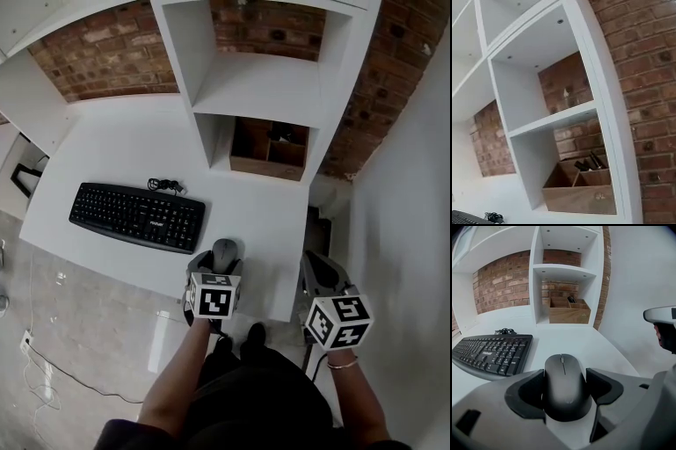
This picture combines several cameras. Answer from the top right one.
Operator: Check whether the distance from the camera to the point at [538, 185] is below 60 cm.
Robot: Yes.
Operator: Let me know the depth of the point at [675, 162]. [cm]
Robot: It's 45.5 cm away.
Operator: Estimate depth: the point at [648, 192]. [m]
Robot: Estimated at 0.487 m.
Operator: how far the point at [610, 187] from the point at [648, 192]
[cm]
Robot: The distance is about 35.9 cm.
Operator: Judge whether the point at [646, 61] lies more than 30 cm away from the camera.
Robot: Yes.
